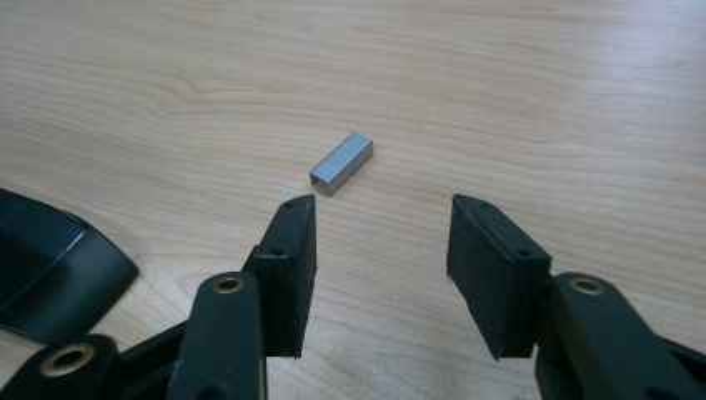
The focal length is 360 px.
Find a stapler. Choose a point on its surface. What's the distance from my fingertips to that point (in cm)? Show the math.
Where the fingertips would meet: at (380, 220), depth ≈ 11.2 cm
Stapler: at (49, 270), depth ≈ 14.4 cm
Ahead = object depth − fingertip depth = 14.4 − 11.2 = 3.2 cm
Right of the fingertips ≈ -13.1 cm
Down from the fingertips ≈ 2.2 cm
Total distance = √(ahead² + right² + down²) = √(3.2² + (-13.1)² + 2.2²) = 13.7 cm
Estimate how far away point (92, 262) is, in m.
0.148
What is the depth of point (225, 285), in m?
0.069
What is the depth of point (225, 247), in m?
0.161
